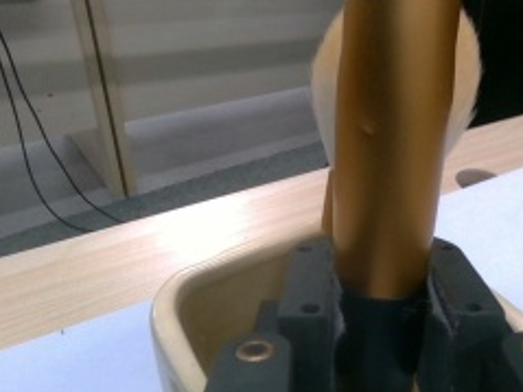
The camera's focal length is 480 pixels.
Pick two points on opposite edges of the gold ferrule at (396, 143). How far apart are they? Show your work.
Actual span ≈ 1.8 cm
Edge pixels: (335, 138), (444, 147)
Span in the image = √((444 − 335)² + (147 − 138)²) = 109 px
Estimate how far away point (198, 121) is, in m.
1.558
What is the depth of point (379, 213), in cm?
8.0
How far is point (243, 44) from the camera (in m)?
1.374
